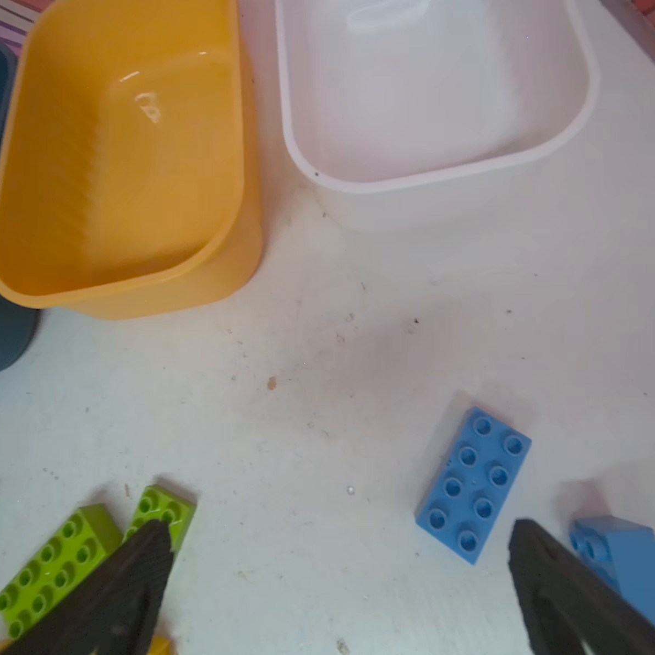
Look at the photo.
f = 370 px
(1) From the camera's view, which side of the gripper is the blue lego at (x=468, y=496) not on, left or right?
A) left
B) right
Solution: A
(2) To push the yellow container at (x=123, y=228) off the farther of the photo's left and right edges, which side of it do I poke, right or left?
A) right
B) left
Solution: B
